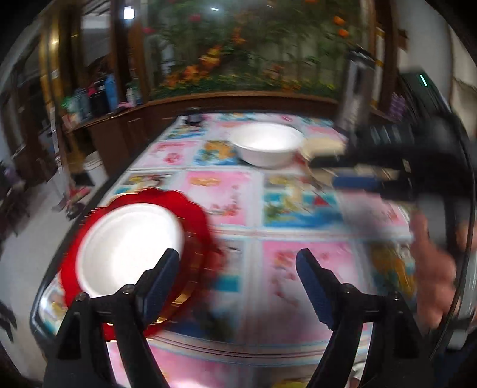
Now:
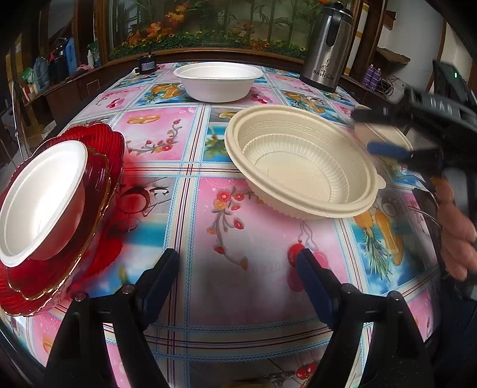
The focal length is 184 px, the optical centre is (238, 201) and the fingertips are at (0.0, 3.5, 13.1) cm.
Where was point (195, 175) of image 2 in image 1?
[258, 239]
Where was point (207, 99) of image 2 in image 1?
[258, 164]
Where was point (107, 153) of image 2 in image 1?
[187, 218]
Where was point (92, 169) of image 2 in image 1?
[185, 235]
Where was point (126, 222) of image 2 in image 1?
[205, 273]
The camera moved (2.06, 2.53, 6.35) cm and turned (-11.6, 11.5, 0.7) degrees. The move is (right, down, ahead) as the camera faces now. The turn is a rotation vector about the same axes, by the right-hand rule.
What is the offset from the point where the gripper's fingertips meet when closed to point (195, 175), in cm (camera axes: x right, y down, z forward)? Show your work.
Match in image 1: (258, 239)
Lens distortion: too large to triangulate
Depth by eye: about 17.0 cm
Right of the camera: about -4.1 cm
Down from the camera: about -2.5 cm
From the fingertips = (right, down, depth) - fingertips = (-4.1, -2.5, 17.0) - (0.0, 3.5, 13.1) = (-4.1, -6.0, 3.9) cm
Would the fingertips close on that exact spot? no
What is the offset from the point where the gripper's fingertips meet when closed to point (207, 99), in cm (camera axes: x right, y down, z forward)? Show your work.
Match in image 1: (258, 164)
Lens distortion: too large to triangulate
Depth by eye: about 25.5 cm
Right of the camera: about -4.9 cm
Down from the camera: about -16.0 cm
From the fingertips = (right, down, depth) - fingertips = (-4.9, -16.0, 25.5) - (0.0, 3.5, 13.1) = (-4.9, -19.5, 12.4) cm
Would the fingertips close on that exact spot? no
